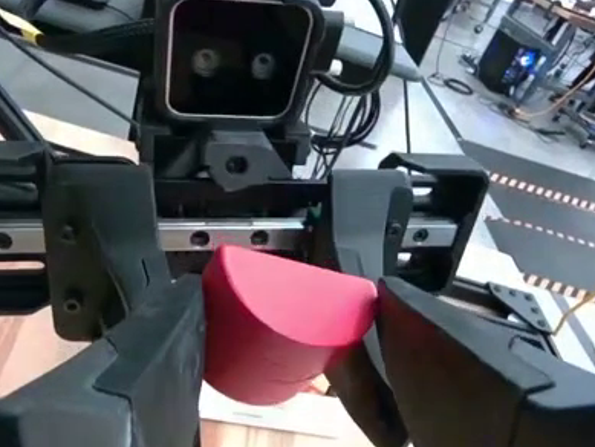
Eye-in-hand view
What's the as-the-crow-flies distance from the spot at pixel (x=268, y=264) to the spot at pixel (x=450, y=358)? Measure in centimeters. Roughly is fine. Approximately 4 centimeters.
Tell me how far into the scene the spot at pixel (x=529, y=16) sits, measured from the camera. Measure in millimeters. Looks like 4562 millimeters.
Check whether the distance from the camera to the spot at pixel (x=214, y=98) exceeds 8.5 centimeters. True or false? True
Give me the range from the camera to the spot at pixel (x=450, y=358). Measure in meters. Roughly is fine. Estimated at 0.08 meters.
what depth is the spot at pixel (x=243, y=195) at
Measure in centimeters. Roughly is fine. Somewhere near 17 centimeters.
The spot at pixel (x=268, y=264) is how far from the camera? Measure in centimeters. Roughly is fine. Depth: 10 centimeters.
